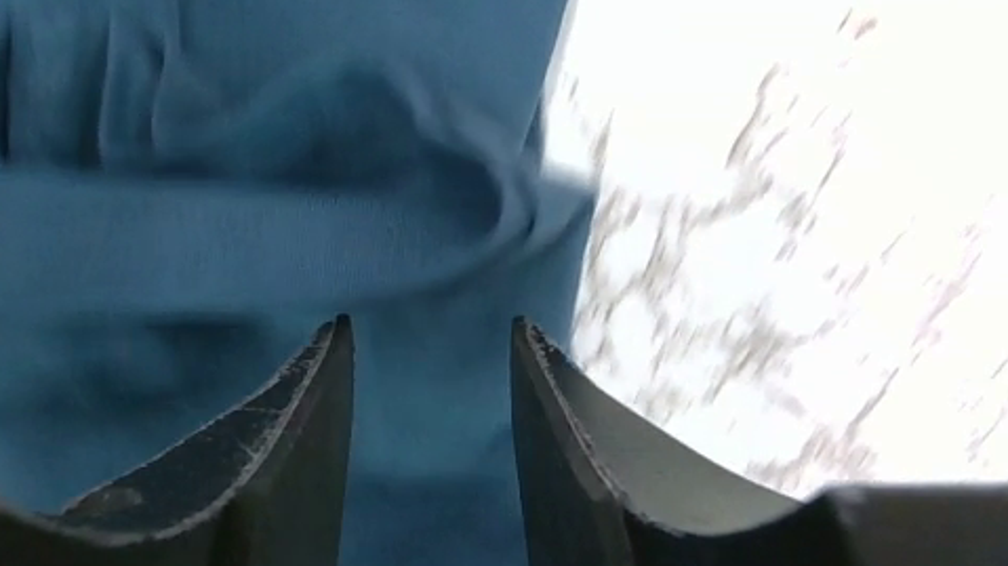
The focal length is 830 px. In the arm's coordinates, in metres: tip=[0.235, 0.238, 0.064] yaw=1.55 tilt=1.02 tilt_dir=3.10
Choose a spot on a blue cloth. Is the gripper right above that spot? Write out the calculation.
Blue cloth: pixel (165, 17)
Going straight down, the gripper lands at: (426, 346)
Offset right in the picture ≈ -0.061 m
Offset up in the picture ≈ 0.076 m
Picture right, in the arm's axes = (cos(yaw), sin(yaw)) = (cos(1.55), sin(1.55)) = (0.021, 1.000)
Picture up, in the arm's axes = (-sin(yaw), cos(yaw)) = (-1.000, 0.021)
Move = offset right × picture right + offset up × picture up = -0.061 × (0.021, 1.000) + 0.076 × (-1.000, 0.021) = (-0.077, -0.059) m
Goal = tip + move = (0.235, 0.238) + (-0.077, -0.059) = (0.158, 0.179) m
Length of the move = √((-0.077)² + (-0.059)²) = 0.097 m
Lined up (within 0.02 m)? 0.097 ≥ 0.02, so no
